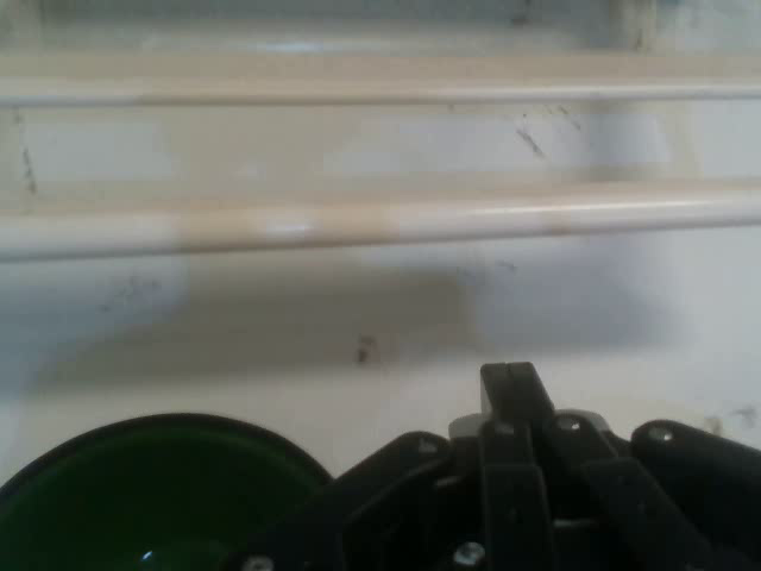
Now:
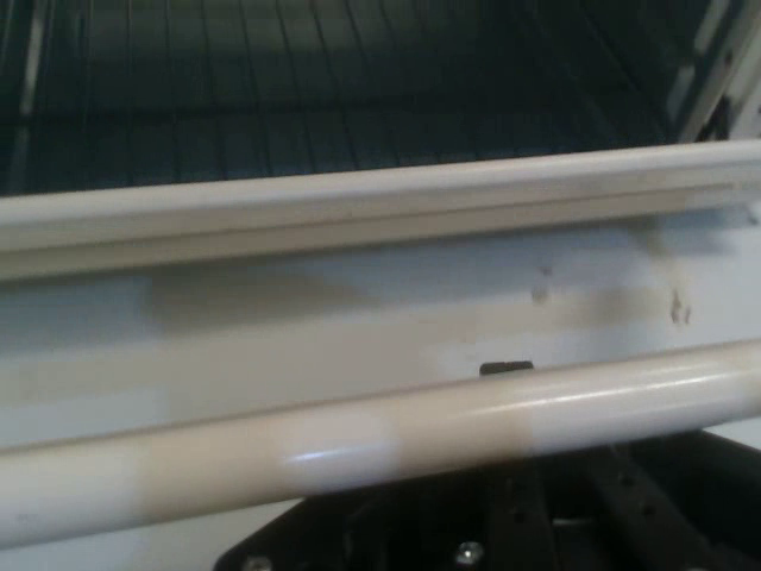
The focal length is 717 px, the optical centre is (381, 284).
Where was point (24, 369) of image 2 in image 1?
[59, 27]
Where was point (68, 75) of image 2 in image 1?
out of view
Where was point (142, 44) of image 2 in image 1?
out of view
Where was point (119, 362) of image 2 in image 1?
[139, 31]
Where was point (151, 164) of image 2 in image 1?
out of view
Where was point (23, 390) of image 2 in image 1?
[58, 43]
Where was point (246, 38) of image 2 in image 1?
out of view
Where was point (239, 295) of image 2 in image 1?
out of view
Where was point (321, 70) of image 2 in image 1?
out of view
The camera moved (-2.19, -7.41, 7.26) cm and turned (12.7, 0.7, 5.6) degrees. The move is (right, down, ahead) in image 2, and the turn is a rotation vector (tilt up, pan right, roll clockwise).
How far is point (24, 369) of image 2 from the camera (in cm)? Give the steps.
Same point in image 1: (59, 27)
Lens distortion: small
With the camera's turn undone = (59, 27) rotated by (-12.7, -0.7, -5.6) degrees = (49, 226)
Shift in y = 226 - 369 = -143 px
Pixels from centre = 226 - 284 = -58 px
Depth = (focal length * move down - pixels from centre * move ahead) / shift = (717 * (-7.41) - (-58) * 7.26) / (-143) = (-5312.97 - (-421.08)) / (-143) = -4891.89 / (-143) = 34.2 cm
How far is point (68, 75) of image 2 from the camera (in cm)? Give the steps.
Same point in image 1: out of view, so can't triangulate
Depth by eye ≈ 48.8 cm
